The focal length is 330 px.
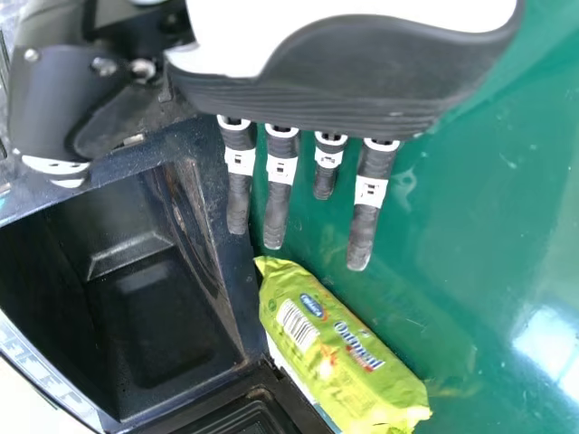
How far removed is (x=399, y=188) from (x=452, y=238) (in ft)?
0.094

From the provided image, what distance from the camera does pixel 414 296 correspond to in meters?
0.142

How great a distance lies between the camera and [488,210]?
0.098 metres

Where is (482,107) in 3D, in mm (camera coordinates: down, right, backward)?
(-26, 54, -87)

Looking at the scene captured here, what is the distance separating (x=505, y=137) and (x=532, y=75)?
0.067ft

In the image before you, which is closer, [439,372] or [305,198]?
[439,372]

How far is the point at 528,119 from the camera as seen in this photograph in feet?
0.252

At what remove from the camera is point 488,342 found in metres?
0.113

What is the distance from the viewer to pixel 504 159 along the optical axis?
0.287ft

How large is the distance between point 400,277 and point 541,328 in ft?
0.223

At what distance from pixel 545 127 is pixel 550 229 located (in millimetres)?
30

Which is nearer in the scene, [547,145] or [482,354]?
[547,145]

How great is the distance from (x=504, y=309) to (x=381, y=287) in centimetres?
6.7

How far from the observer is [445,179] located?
0.108 metres

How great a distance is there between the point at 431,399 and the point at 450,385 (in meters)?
0.025

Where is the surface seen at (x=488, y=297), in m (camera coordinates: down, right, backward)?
(0.038, 0.069, -0.108)

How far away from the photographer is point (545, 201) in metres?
0.080

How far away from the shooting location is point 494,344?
111 mm

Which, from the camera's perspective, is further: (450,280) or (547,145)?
(450,280)

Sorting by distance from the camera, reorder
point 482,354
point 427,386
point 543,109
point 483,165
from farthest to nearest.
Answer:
point 427,386
point 482,354
point 483,165
point 543,109

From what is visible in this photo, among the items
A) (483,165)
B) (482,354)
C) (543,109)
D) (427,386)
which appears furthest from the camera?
(427,386)

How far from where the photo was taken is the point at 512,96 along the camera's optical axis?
3.08 inches

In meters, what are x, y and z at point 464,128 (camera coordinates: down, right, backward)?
(-0.021, 0.051, -0.095)
